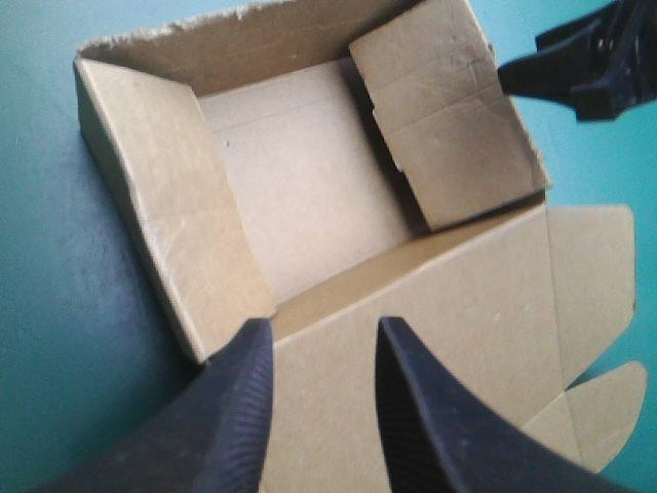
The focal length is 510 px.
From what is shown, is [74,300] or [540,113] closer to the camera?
[74,300]

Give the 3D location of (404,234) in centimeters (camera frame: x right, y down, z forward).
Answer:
(6.9, 1.2, 43.6)

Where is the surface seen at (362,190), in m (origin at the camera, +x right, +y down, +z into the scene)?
(0.033, -0.026, 0.429)

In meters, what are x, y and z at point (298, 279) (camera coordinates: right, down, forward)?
(-0.020, 0.045, 0.391)

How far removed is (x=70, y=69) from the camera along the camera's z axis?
37.0 centimetres

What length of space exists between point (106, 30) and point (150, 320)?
218 mm

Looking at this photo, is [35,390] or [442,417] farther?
[35,390]

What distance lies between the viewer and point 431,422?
0.075 metres

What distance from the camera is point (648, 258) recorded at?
55.7 centimetres

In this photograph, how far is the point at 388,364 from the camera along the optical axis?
102 mm

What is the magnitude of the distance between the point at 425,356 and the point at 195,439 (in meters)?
0.045

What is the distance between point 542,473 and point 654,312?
0.585 m

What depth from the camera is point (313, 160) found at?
1.366 ft

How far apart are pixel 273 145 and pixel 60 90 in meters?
0.156

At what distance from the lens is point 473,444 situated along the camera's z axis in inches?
2.73

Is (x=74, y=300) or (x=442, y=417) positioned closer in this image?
(x=442, y=417)

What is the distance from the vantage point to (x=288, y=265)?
39.1 cm

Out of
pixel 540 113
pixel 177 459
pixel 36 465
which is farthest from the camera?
pixel 540 113

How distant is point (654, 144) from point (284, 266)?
1.574 ft

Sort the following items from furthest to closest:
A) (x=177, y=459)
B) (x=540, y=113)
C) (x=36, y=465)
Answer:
(x=540, y=113)
(x=36, y=465)
(x=177, y=459)

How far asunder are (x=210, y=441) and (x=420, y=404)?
3.2cm

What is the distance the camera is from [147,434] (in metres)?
0.072

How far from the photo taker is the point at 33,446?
0.319 m
